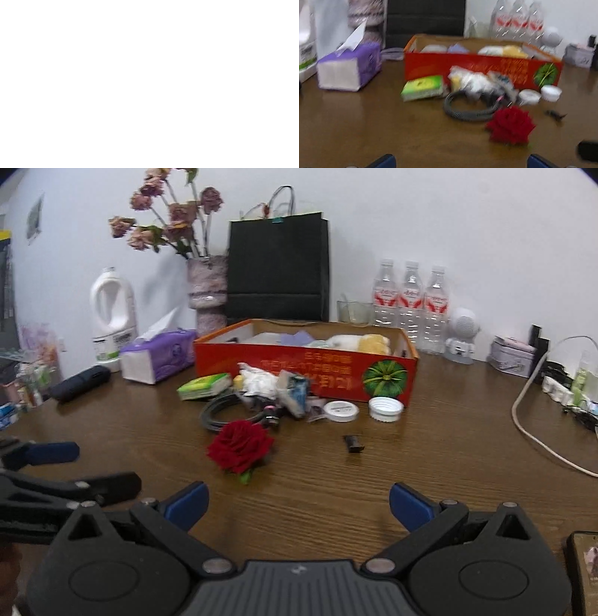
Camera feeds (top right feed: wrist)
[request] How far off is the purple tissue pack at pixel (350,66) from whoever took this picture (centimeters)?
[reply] 33.3
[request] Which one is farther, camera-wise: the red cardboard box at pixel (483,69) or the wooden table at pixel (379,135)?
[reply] red cardboard box
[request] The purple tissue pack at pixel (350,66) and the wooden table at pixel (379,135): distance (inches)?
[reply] 6.8
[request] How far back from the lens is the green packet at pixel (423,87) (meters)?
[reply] 0.331
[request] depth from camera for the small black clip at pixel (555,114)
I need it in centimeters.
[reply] 32.0
